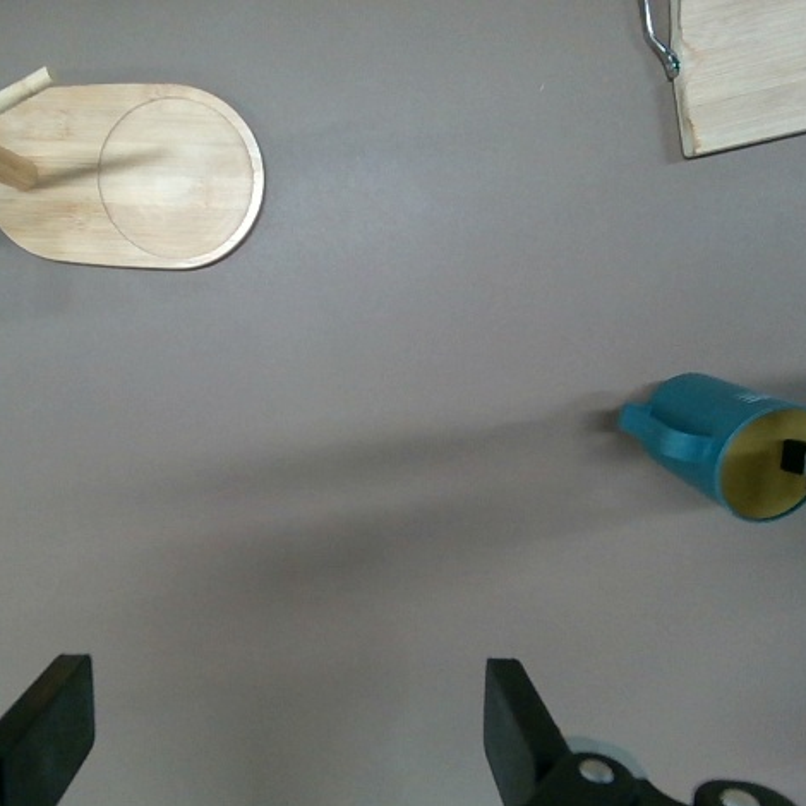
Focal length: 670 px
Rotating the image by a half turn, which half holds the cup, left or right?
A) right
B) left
B) left
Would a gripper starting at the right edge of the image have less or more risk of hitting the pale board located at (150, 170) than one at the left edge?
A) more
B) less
B) less
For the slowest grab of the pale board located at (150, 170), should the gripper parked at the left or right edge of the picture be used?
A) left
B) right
B) right
